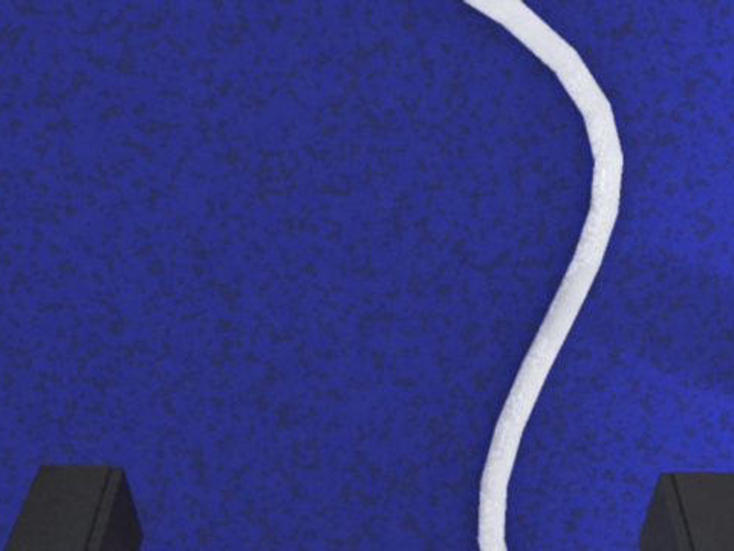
Prompt: What's the length of the vector from pixel (430, 224) to pixel (584, 129) (m)?
Response: 0.040

Prompt: Along the viewing direction, how far away is pixel (581, 456) (m)?
Response: 0.210

Prompt: Distance of pixel (430, 224) from the lens (m)?
Response: 0.198

Prompt: how far pixel (655, 306) from pixel (243, 290)
(in m)
Response: 0.093

Prompt: Looking at this photo, what's the depth of pixel (655, 306) (m)?
Response: 0.203

Prompt: Q: distance between pixel (581, 456) and pixel (98, 309) (m)?
Response: 0.115

Prompt: How far back from the lens is pixel (135, 94) (m)?
Response: 0.191

